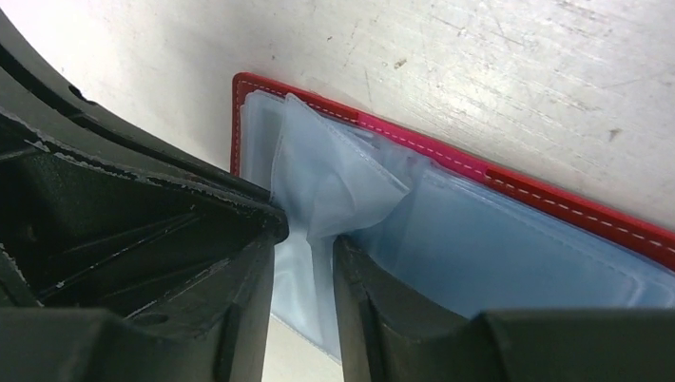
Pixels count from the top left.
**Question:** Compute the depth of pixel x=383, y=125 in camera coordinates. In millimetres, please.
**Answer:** 127 millimetres, roughly.

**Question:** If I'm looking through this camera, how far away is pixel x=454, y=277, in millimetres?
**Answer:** Pixel x=454, y=277 sits about 122 millimetres away.

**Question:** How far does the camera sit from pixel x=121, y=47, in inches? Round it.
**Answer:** Looks like 9 inches.

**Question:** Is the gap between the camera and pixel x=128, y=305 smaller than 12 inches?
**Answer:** Yes.

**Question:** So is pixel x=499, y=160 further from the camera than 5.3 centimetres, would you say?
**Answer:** Yes.

